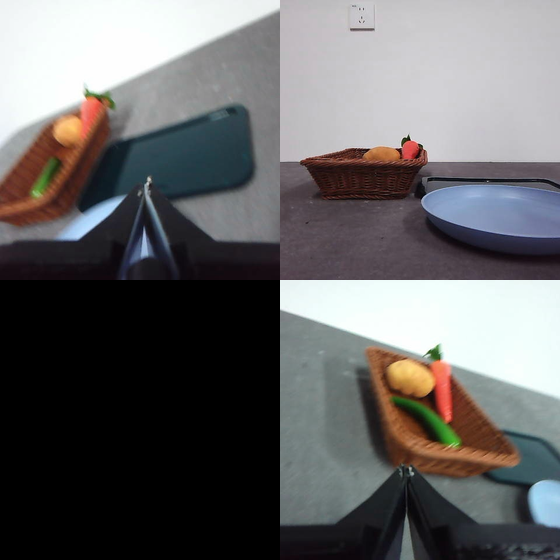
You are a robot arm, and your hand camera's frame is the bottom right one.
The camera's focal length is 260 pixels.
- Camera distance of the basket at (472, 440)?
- 16.9 inches.
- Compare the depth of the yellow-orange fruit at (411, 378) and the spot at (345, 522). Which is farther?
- The yellow-orange fruit at (411, 378).
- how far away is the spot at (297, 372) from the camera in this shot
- 16.7 inches.
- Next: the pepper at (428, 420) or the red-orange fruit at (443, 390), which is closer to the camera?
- The pepper.
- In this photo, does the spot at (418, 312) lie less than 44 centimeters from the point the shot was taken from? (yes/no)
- No.
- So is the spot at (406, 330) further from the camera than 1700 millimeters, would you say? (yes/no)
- No.
